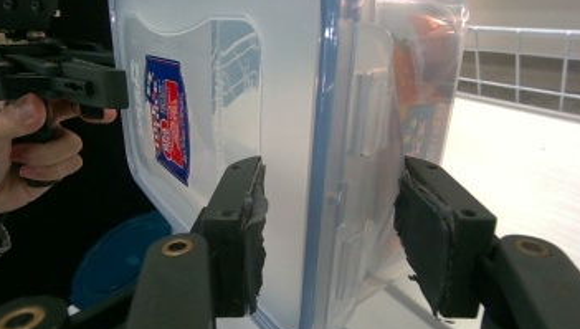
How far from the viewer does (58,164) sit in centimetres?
29.0

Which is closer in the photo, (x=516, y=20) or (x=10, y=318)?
(x=10, y=318)

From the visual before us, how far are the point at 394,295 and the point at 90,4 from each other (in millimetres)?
1070

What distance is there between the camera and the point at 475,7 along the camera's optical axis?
5.189 ft

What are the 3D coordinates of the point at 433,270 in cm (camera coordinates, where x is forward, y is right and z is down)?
(7.7, 3.1, 2.3)

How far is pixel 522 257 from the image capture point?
6.3cm

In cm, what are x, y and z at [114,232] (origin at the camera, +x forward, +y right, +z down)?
(54.2, -26.1, 10.1)

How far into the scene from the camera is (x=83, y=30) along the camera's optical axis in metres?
1.00

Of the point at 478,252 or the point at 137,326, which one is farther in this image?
the point at 478,252

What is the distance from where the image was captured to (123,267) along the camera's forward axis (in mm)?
481

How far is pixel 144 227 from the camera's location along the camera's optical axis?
1.731 ft

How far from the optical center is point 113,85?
221 mm

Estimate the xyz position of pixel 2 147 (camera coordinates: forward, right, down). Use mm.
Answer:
(259, -204, -12)

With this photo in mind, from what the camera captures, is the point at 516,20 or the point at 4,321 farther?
the point at 516,20

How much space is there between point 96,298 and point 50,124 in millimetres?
278

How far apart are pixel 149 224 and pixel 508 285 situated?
530 millimetres

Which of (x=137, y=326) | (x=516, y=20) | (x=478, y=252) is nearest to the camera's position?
(x=137, y=326)

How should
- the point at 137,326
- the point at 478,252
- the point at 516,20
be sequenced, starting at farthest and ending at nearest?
1. the point at 516,20
2. the point at 478,252
3. the point at 137,326

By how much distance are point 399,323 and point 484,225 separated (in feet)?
1.02

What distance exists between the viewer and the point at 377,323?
348 mm

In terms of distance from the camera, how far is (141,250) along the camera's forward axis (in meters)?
0.49

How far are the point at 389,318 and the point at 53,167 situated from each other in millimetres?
326

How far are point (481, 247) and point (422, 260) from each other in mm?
16
